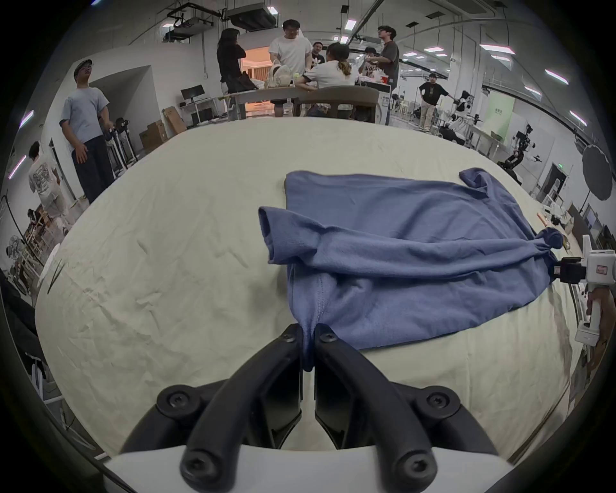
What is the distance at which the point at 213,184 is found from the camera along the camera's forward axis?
0.984 ft

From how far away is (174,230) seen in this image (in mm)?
222

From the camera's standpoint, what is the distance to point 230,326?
0.145 metres

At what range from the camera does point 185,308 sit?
5.94 inches

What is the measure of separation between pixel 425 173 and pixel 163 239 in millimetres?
531

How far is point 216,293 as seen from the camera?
16.5 cm

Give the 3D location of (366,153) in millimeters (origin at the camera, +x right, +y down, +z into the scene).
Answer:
(145, -231, 398)

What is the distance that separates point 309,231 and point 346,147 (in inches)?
13.99

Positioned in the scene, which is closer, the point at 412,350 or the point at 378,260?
the point at 412,350

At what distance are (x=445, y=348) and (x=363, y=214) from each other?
19.4 cm

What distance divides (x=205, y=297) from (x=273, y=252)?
87 millimetres

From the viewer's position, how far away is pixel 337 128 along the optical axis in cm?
57.4

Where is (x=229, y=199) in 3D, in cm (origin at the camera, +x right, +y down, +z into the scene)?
(-12.5, -7.6, 26.5)

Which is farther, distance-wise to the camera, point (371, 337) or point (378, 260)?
point (378, 260)

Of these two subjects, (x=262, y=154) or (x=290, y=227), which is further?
(x=262, y=154)

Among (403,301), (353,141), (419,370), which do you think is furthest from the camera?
(353,141)

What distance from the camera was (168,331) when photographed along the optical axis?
0.435 ft

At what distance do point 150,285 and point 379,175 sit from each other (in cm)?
41.0

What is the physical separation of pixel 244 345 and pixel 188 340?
0.058 m

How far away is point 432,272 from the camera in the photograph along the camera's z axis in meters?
0.173

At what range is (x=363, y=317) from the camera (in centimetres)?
15.4

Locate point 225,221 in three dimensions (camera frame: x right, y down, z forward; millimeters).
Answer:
(-114, -35, 232)

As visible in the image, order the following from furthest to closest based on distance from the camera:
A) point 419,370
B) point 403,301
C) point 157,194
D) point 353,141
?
1. point 353,141
2. point 157,194
3. point 403,301
4. point 419,370
